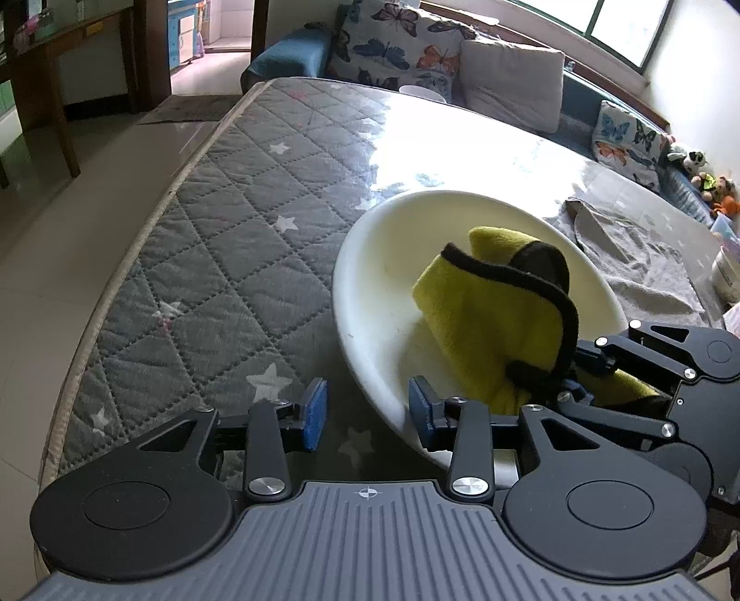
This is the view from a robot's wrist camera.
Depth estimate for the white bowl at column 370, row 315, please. Approx. 19.4 centimeters.
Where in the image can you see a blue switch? Not in the image.
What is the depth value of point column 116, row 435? Approx. 14.7 centimeters.
